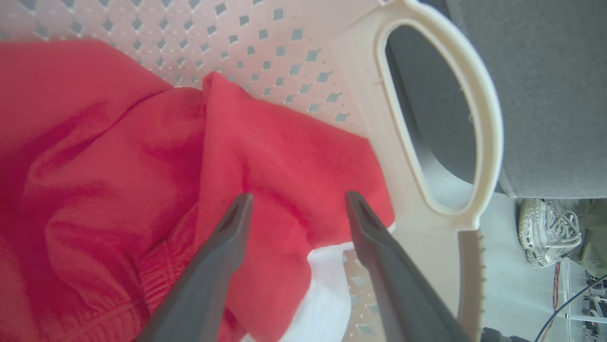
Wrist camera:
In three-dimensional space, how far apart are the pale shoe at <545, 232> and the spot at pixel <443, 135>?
775 mm
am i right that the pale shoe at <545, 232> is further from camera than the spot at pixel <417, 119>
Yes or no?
yes
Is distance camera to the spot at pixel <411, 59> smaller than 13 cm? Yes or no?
no
